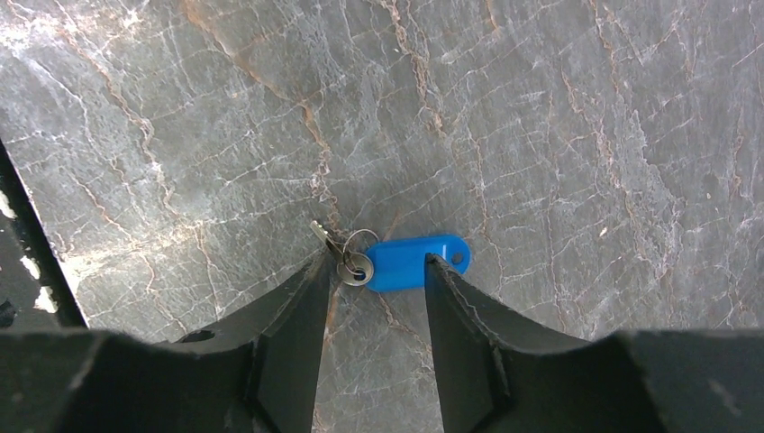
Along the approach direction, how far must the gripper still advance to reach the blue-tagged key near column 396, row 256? around 0.5 centimeters
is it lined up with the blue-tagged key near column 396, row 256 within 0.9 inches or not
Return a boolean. true
